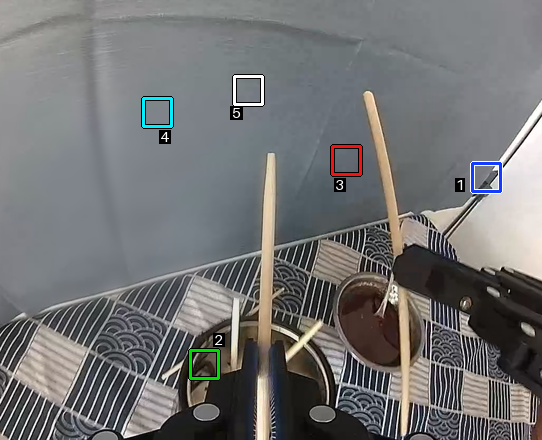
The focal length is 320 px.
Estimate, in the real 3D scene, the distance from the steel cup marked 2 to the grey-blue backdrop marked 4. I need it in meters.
around 0.180 meters

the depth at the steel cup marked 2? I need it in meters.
around 0.197 meters

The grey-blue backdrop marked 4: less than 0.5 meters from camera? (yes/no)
yes

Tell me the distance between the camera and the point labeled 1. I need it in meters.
around 0.675 meters

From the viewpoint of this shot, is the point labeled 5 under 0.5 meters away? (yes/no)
yes

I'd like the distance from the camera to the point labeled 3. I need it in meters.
around 0.374 meters

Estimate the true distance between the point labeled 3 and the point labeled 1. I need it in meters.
around 0.540 meters

